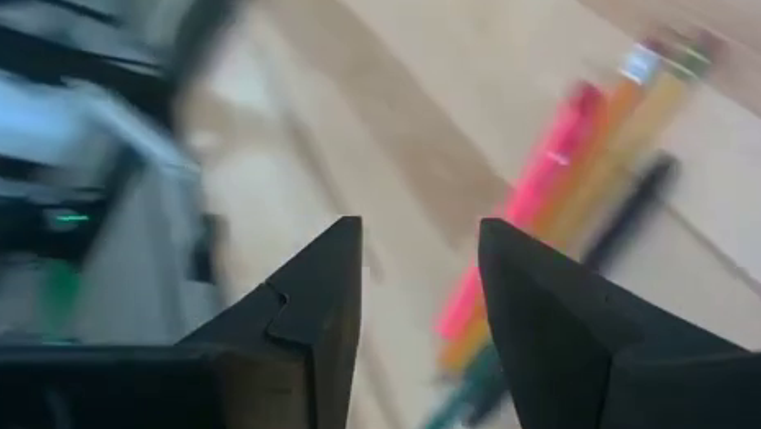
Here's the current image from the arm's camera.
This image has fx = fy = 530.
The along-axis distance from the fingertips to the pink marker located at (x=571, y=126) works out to 12.8 cm.
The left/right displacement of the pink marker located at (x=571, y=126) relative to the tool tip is 7.9 cm right.
